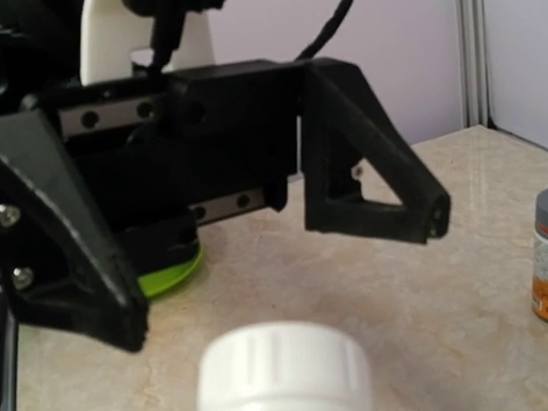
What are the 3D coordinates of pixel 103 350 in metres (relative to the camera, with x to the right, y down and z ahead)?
(-0.162, 0.138, 0.546)

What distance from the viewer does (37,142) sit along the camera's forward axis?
0.507ft

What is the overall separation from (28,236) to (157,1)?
8.1cm

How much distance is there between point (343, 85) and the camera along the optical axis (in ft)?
0.669

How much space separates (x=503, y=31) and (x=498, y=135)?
159mm

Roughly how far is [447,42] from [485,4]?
8.5 centimetres

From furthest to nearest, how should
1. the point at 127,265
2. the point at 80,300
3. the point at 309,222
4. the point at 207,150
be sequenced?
the point at 309,222 > the point at 207,150 > the point at 80,300 > the point at 127,265

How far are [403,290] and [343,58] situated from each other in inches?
16.14

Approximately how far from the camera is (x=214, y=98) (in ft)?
0.654

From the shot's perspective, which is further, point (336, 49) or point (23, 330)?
point (336, 49)

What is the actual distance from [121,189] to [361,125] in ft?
0.280

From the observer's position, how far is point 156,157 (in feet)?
0.673

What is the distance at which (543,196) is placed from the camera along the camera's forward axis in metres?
0.450

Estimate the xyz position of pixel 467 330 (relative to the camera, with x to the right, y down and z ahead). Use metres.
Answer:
(0.165, 0.107, 0.489)

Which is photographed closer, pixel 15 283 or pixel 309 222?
pixel 15 283

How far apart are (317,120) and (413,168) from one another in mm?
51

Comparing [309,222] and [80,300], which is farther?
[309,222]

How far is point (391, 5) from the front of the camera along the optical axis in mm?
839

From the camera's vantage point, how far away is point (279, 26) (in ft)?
2.586

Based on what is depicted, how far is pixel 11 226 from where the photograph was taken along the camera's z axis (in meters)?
0.162

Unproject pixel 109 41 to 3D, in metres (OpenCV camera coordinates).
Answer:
(-0.057, -0.057, 0.196)

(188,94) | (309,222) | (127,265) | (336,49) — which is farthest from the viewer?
(336,49)

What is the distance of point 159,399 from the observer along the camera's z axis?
475 mm
